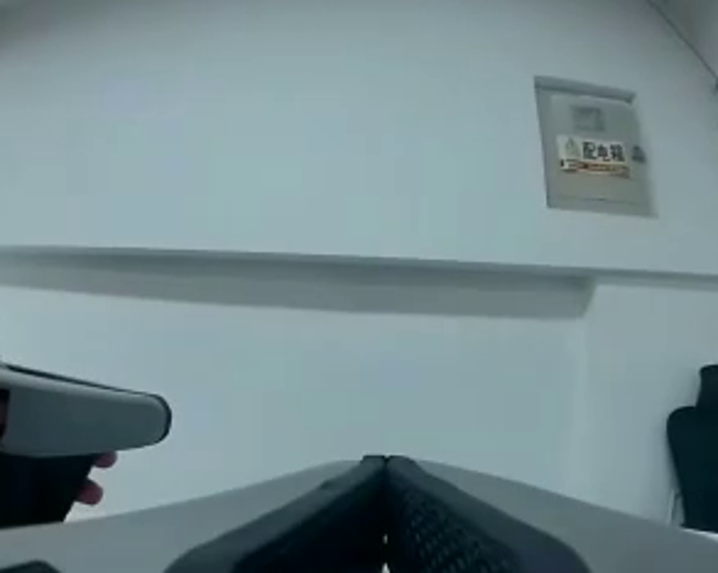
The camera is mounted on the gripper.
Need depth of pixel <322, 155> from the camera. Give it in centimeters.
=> I'd estimate 119.9cm.
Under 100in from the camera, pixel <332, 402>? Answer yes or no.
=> yes
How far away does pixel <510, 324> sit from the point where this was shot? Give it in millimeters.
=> It's about 1212mm away.
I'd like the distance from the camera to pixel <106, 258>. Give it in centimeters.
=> Around 130.9cm.
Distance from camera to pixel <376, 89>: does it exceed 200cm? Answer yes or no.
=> no
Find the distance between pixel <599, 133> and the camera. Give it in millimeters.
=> It's roughly 1205mm from the lens.
